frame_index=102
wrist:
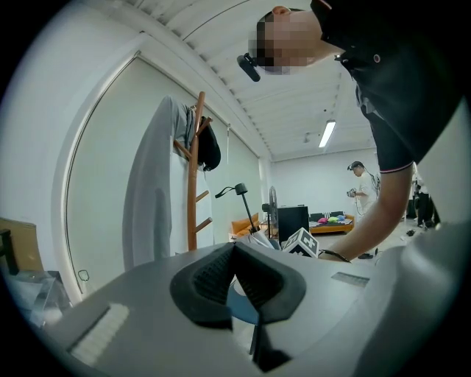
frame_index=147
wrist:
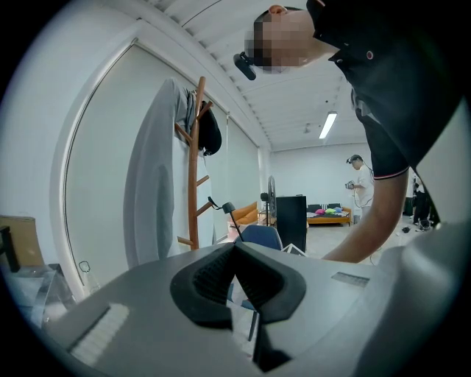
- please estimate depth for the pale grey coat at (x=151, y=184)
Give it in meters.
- 0.16 metres
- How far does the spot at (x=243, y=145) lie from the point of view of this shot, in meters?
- 2.48 metres
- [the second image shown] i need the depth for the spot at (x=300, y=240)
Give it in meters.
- 1.28 metres
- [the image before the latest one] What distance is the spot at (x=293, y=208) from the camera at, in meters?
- 1.33 metres
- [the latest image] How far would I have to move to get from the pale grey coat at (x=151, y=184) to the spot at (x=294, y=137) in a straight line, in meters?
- 4.16 metres
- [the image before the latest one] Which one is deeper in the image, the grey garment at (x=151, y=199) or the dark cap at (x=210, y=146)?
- the dark cap
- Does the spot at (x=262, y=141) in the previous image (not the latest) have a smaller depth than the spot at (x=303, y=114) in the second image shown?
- no
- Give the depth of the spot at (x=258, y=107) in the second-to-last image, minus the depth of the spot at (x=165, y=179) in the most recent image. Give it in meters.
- 1.71 metres
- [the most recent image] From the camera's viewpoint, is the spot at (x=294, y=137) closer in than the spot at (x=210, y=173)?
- no
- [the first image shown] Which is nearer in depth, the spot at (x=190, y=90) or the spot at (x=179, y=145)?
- the spot at (x=179, y=145)
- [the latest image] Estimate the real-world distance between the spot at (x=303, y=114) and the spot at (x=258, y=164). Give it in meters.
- 1.82 metres
